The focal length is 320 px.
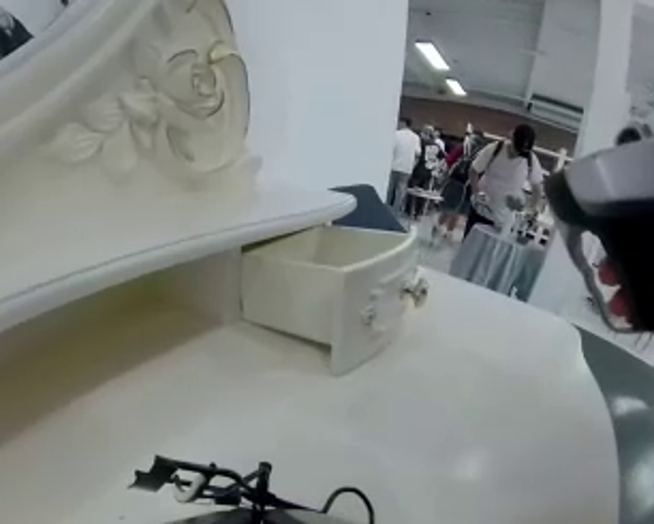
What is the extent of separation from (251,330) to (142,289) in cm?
12.1

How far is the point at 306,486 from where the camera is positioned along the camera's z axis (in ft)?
0.439

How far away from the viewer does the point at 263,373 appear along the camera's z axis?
8.28 inches

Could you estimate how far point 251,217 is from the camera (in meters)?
0.231

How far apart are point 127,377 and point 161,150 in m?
0.202

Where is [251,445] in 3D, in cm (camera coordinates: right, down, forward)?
(-3.8, 9.8, 15.1)

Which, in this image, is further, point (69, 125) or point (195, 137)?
point (195, 137)

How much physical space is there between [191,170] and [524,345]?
1.224ft

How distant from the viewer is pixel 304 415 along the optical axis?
0.179 metres

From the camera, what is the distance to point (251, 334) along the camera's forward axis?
251 millimetres

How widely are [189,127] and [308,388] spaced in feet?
0.833

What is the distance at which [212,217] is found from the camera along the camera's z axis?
0.228m

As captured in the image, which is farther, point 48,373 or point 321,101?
point 321,101

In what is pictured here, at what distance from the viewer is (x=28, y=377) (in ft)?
0.516

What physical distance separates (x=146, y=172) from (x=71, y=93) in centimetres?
9.4

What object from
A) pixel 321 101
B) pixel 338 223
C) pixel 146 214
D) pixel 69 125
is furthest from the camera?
pixel 338 223

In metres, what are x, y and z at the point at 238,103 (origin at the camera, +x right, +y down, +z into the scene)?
(-0.087, -0.173, 0.337)

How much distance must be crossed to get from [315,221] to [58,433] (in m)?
0.242

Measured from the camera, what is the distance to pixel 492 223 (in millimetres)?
2769

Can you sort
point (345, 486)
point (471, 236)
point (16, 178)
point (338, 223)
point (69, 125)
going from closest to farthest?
1. point (345, 486)
2. point (16, 178)
3. point (69, 125)
4. point (338, 223)
5. point (471, 236)

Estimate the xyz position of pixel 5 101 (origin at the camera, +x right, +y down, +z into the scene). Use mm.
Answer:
(-184, -116, 138)

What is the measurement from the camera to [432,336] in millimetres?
294

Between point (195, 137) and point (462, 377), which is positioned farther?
point (195, 137)
